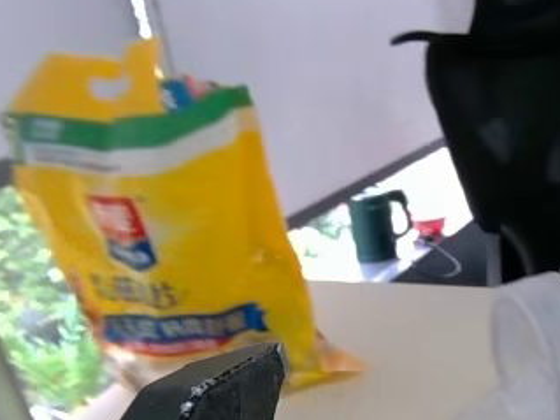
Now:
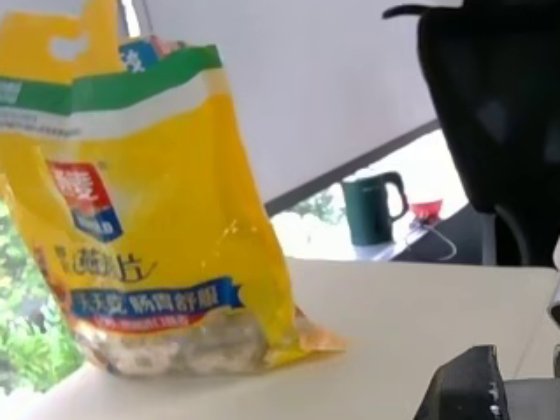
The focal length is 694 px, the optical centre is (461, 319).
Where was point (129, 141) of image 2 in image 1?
[164, 176]
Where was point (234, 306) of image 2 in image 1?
[259, 330]
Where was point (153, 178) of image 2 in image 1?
[186, 210]
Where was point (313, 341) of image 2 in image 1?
[333, 363]
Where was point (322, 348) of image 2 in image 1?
[341, 370]
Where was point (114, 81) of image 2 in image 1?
[153, 121]
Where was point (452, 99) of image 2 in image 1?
[458, 122]
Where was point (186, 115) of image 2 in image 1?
[218, 150]
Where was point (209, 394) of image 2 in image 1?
hidden
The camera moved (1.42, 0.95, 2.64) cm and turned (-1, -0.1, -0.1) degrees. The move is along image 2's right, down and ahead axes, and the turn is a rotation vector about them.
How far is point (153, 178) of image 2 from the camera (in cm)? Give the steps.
In image 1: (186, 210)
Lens distortion: small
With the camera's turn undone = (186, 210) rotated by (1, 0.1, 0.1) degrees = (187, 197)
Parallax in x = 187 − 153 = 34 px
Pixels from centre = 187 − 461 = -274 px
Depth = (focal length × move right − pixels from centre × move ahead) ÷ parallax = (694 × 1.42 − (-274) × 2.64) ÷ 34 = (985.48 − (-723.36)) ÷ 34 = 1708.84 ÷ 34 = 50.3 cm
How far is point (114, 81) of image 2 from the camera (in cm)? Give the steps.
In image 1: (153, 121)
Lens distortion: too large to triangulate
Depth ≈ 46.5 cm
